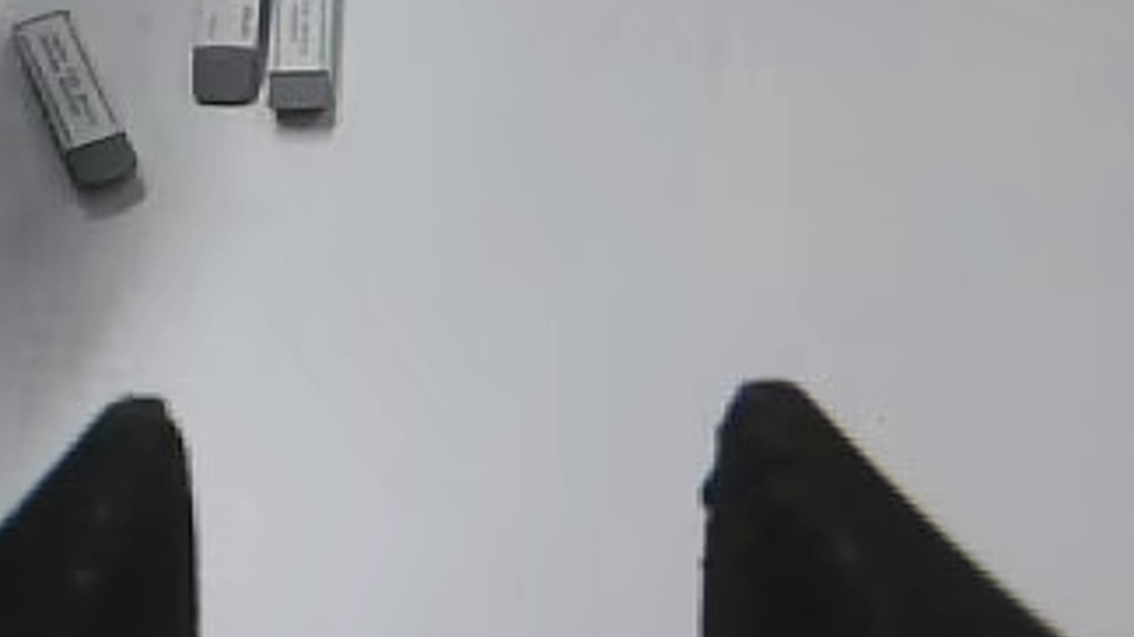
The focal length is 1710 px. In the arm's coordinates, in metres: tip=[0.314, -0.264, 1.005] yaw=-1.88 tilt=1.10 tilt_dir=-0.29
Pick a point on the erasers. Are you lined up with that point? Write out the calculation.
Erasers: pixel (71, 96)
Where the gripper would land if lowered vertically: below the picture
Error right in the picture ≈ -0.098 m
Error up in the picture ≈ 0.223 m
Picture right, in the arm's axes = (cos(yaw), sin(yaw)) = (cos(-1.88), sin(-1.88)) = (-0.304, -0.953)
Picture up, in the arm's axes = (-sin(yaw), cos(yaw)) = (0.953, -0.304)
Move = error right × picture right + error up × picture up = -0.098 × (-0.304, -0.953) + 0.223 × (0.953, -0.304) = (0.242, 0.026) m
Target = tip + move = (0.314, -0.264) + (0.242, 0.026) = (0.556, -0.238) m
Distance to move = √(0.242² + 0.026²) = 0.243 m
Lined up (within 0.02 m)? 0.243 ≥ 0.02, so no
